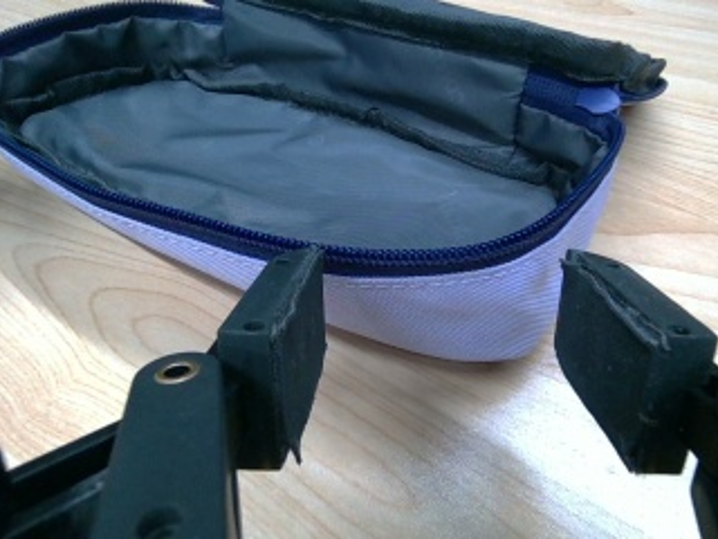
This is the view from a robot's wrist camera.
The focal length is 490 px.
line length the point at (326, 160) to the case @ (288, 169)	15 mm
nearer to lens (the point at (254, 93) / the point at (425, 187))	the point at (425, 187)
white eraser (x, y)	white eraser not visible
